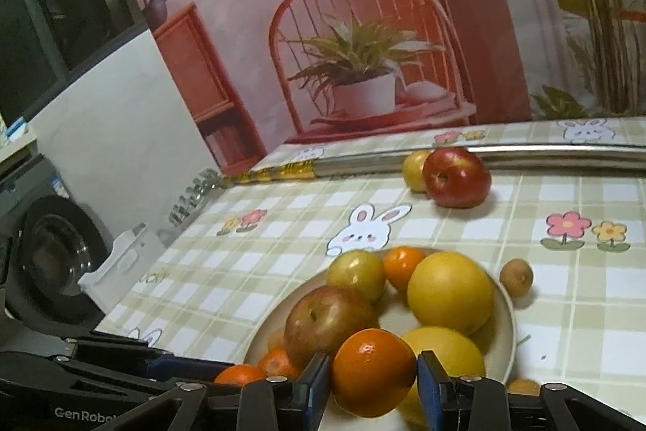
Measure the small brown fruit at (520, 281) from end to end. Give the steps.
Actual size ≈ 2.8 cm
Edges: (507, 262), (528, 293)
Apparent size = sqrt((528 - 507)^2 + (293 - 262)^2) = 37 px
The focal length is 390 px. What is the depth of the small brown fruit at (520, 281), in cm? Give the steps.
Distance = focal length * actual size / apparent size = 390 * 2.8 / 37 = 29.5 cm
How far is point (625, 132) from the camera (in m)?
0.42
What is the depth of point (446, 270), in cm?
25.5
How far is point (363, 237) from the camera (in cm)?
42.7
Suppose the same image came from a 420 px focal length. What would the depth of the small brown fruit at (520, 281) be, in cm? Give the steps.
Distance = focal length * actual size / apparent size = 420 * 2.8 / 37 = 31.8 cm
